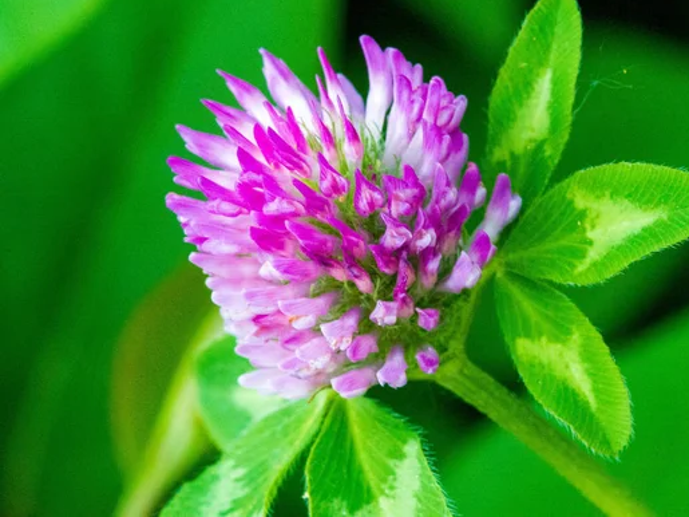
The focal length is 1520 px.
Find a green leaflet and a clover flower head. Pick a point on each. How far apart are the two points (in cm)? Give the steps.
Green leaflet: at (610, 221), depth ≈ 12.0 cm
Clover flower head: at (339, 221), depth ≈ 11.8 cm
Difference in the image plane ≈ 2.1 cm
Depth difference = 12.0 − 11.8 = 0.2 cm
Total distance = √(difference in the image plane² + depth difference²) = √(2.1² + 0.2²) = 2.1 cm
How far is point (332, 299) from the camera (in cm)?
12.2
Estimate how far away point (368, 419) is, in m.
0.13
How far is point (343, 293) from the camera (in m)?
0.12
